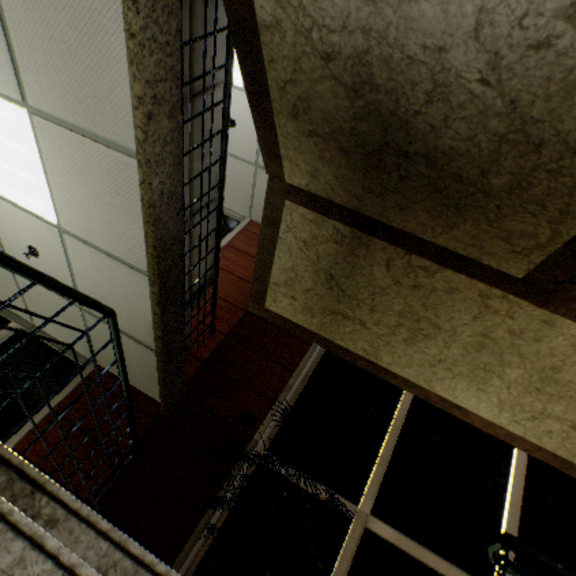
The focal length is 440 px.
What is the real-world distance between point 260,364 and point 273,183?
218 centimetres

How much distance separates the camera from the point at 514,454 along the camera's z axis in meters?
5.25

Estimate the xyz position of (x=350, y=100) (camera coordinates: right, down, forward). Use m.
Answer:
(0.38, -1.19, 2.85)

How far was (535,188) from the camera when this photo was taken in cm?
279

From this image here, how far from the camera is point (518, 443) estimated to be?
507 cm

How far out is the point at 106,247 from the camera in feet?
10.9

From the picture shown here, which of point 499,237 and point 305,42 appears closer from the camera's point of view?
point 305,42

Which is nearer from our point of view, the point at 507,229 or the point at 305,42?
the point at 305,42

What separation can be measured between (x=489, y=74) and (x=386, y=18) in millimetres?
572

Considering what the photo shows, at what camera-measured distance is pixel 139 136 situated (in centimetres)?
238

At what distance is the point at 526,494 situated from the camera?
493 centimetres

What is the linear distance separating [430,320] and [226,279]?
9.47 ft

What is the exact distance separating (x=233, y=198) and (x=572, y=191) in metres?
5.25

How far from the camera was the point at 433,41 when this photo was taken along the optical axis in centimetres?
221

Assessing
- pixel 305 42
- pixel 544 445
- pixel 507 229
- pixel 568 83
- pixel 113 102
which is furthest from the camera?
pixel 544 445

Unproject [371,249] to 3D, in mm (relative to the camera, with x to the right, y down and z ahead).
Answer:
(805, -373, 4417)

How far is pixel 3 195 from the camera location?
142 inches

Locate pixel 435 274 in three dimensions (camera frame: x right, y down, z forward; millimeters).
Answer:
(1373, -123, 4253)

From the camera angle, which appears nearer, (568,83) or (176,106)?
(568,83)

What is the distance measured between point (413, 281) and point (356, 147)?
166 cm

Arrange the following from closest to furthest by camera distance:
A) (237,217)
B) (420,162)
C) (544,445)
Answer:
(420,162) → (544,445) → (237,217)

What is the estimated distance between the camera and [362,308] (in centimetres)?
492

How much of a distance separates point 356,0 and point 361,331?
140 inches
